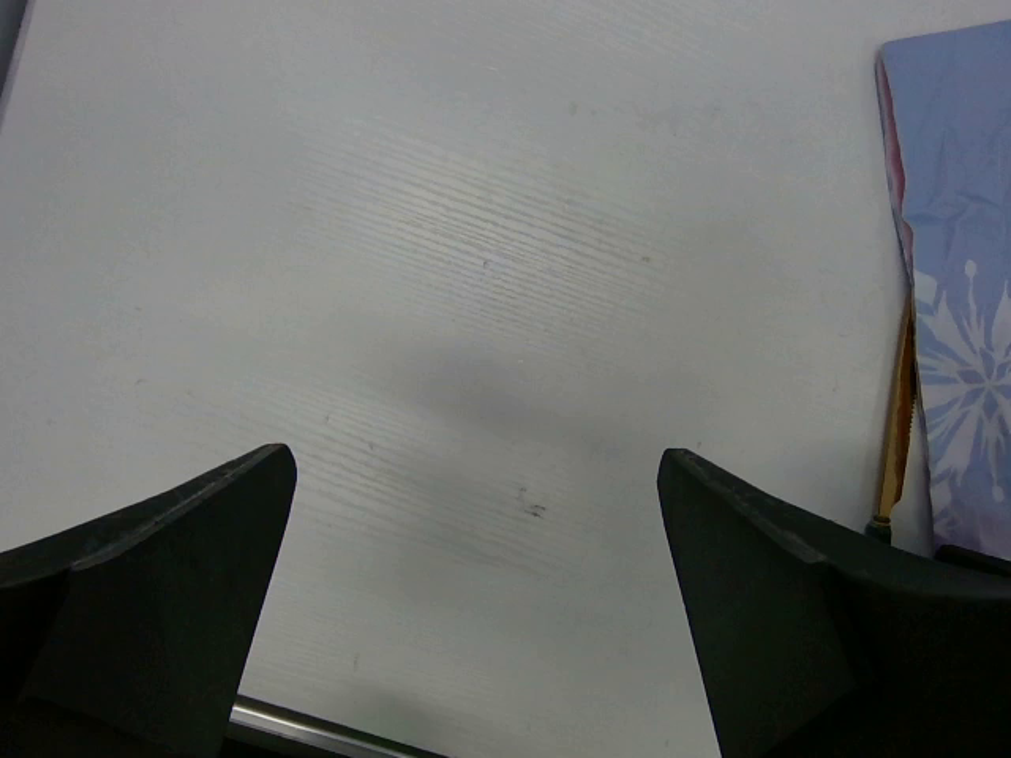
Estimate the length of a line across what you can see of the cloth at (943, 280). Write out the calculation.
True size ≈ 24.1 cm
Edges: (943, 33), (943, 544)
Size in the image = 544 - 33 = 511 px
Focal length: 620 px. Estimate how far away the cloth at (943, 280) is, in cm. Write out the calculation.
Distance from the camera = focal length × true size / size in the image = 620 × 24.1 / 511 = 29.2 cm
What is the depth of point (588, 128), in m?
0.28
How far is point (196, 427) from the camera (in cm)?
28.9
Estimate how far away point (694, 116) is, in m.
0.28
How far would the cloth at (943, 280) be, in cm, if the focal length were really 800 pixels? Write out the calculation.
Distance from the camera = focal length × true size / size in the image = 800 × 24.1 / 511 = 37.7 cm
